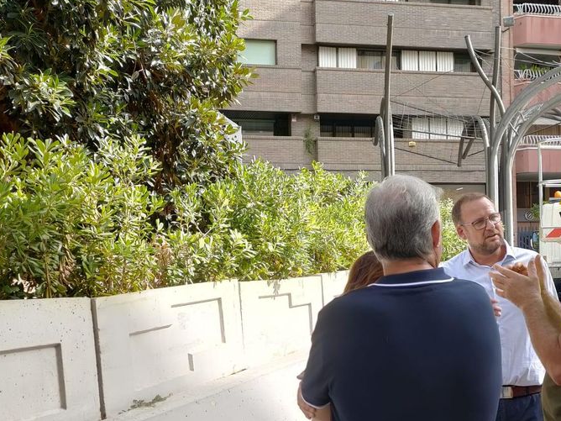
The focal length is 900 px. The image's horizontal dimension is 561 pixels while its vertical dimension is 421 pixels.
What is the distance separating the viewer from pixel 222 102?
903 cm

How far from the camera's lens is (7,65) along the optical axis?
6420 millimetres

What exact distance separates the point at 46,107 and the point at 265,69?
33.9 m

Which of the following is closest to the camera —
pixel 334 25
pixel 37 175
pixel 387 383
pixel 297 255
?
pixel 387 383

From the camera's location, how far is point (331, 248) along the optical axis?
366 inches

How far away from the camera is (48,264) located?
468 cm

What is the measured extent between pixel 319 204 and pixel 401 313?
7457 mm

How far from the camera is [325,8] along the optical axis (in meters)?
41.3

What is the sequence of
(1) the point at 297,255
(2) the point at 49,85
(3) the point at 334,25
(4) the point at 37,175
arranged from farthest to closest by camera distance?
1. (3) the point at 334,25
2. (1) the point at 297,255
3. (2) the point at 49,85
4. (4) the point at 37,175

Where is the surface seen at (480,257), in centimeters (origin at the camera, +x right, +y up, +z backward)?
(104, -24, -466)

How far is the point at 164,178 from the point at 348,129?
113 ft

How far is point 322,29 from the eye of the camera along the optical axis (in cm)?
4121

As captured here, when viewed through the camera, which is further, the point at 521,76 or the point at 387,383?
the point at 521,76

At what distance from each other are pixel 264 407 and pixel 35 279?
6.32 feet

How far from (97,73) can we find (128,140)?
72 centimetres

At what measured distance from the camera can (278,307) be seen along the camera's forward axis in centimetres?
734

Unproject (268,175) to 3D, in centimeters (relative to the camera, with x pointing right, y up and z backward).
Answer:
(-12, 34, -872)

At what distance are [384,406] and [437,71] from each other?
4155cm

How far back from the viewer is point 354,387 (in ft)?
8.27

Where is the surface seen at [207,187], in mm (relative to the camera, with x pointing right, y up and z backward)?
(-638, 197, -7931)

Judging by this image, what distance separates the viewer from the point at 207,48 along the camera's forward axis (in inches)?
325

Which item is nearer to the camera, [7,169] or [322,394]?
[322,394]
